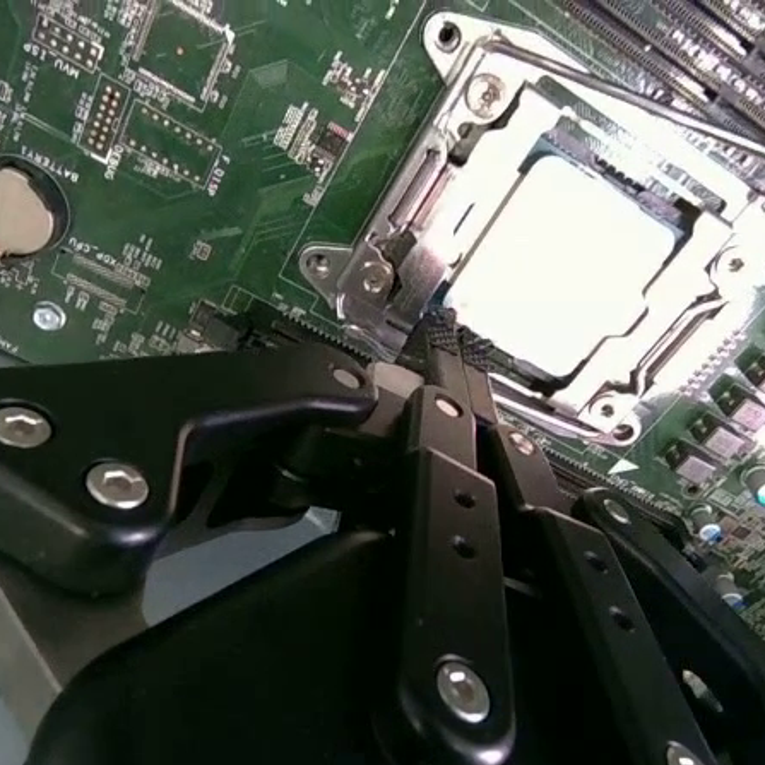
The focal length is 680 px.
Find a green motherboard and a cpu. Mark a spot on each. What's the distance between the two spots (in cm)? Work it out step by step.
Green motherboard: at (187, 101), depth ≈ 14.3 cm
Cpu: at (581, 264), depth ≈ 15.3 cm
Gap across the image ≈ 9.2 cm
Depth gap = 15.3 - 14.3 = 1.0 cm
Straight-line distance = √(gap across the image² + depth gap²) = √(9.2² + 1.0²) = 9.3 cm
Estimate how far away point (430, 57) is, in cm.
13.8
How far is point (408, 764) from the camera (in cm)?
6.0
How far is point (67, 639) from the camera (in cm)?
6.6
